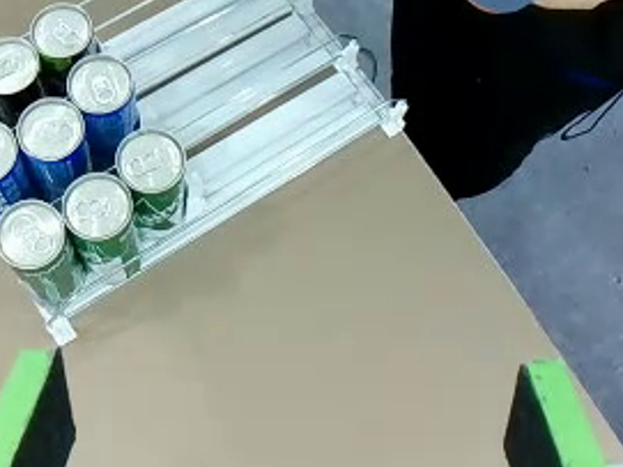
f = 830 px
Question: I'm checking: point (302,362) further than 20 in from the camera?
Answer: yes

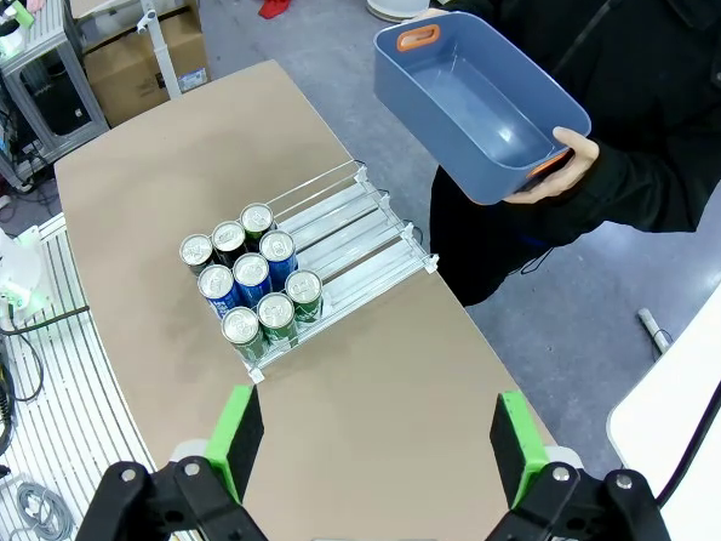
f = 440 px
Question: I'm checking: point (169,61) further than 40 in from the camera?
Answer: yes

